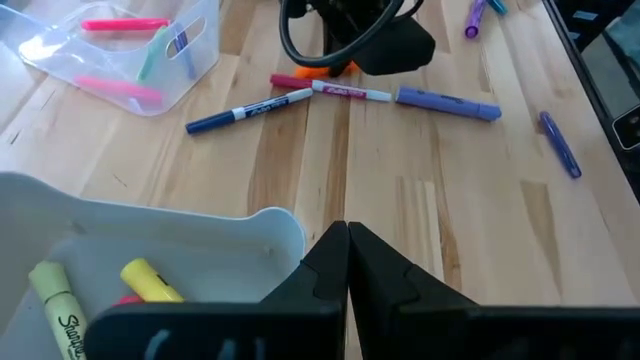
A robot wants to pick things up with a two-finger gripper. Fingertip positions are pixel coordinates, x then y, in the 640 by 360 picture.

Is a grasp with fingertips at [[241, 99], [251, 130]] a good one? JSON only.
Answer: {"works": true}

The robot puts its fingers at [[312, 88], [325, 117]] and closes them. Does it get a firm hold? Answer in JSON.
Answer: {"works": false, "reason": "slips"}

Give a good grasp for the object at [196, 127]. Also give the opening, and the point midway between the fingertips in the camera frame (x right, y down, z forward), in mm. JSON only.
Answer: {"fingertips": [[248, 100], [261, 121]], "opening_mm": 31, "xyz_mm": [-69, -74, 333]}

